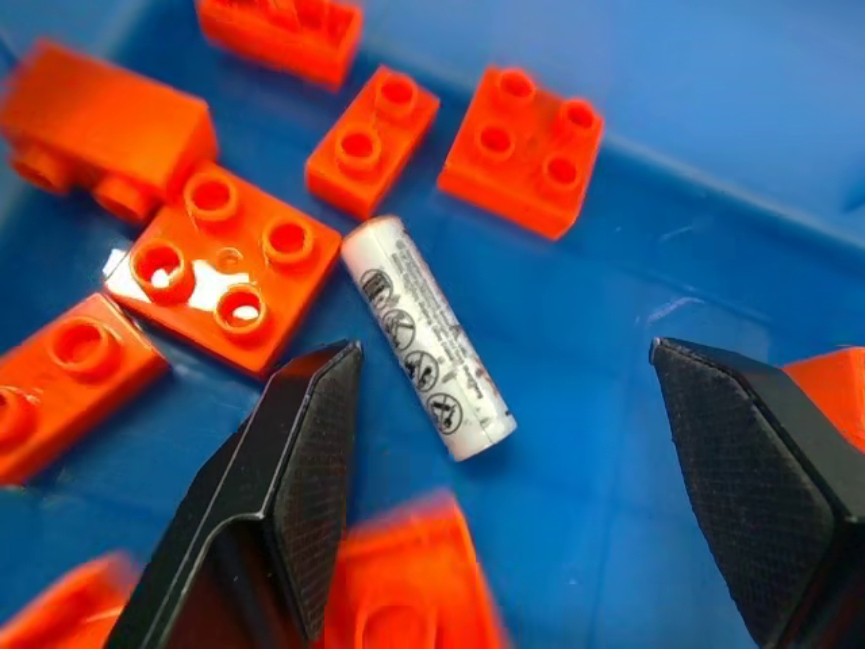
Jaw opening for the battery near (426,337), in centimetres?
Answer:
~1.4 cm
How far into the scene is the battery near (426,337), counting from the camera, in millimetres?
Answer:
~105 mm
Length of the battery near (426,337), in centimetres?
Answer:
~5.0 cm
